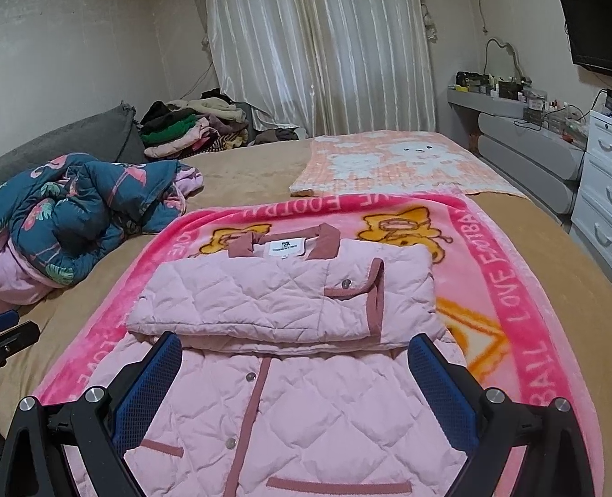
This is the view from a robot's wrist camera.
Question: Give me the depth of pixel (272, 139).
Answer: 235.7 centimetres

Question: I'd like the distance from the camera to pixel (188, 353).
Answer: 37.4 centimetres

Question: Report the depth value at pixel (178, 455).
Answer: 22.6 centimetres

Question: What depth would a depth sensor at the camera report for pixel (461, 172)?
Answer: 87.6 centimetres

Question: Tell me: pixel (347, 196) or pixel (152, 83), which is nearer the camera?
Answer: pixel (347, 196)

